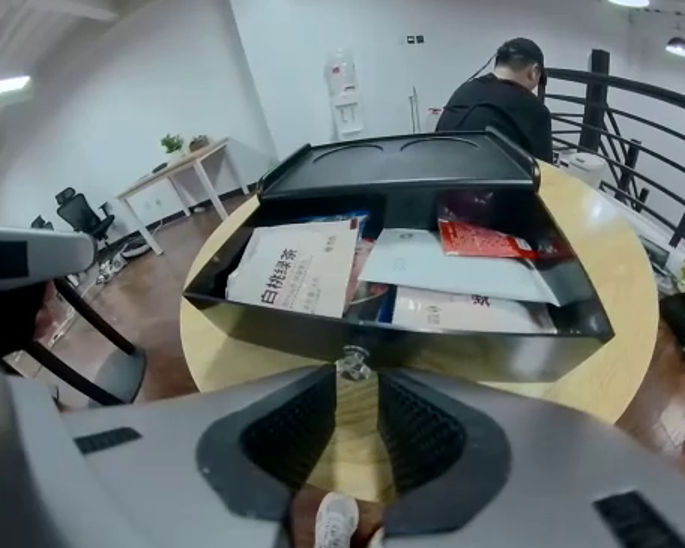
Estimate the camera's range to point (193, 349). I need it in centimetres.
~17.2 centimetres
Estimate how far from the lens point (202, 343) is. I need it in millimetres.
~176 millimetres
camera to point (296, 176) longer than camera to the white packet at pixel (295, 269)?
yep
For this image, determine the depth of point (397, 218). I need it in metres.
~0.181 metres
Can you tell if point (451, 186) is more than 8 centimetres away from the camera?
yep
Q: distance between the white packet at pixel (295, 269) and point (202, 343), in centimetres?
~11.1 centimetres
